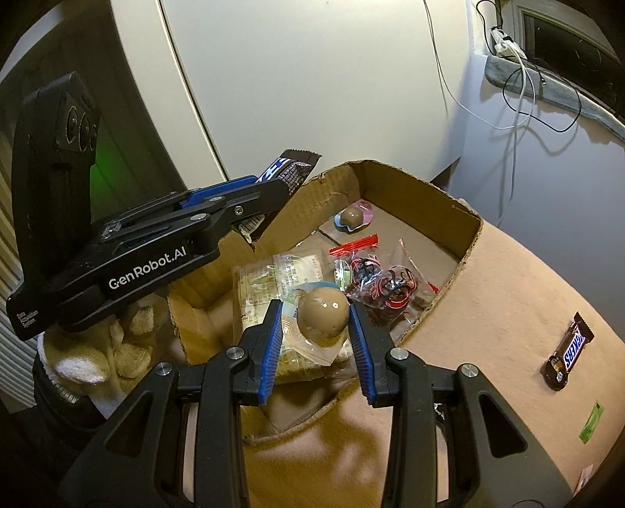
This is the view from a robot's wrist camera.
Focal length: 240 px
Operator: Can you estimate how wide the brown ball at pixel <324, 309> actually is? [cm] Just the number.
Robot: 2.8
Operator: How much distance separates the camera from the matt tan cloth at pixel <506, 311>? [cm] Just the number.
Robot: 17.2
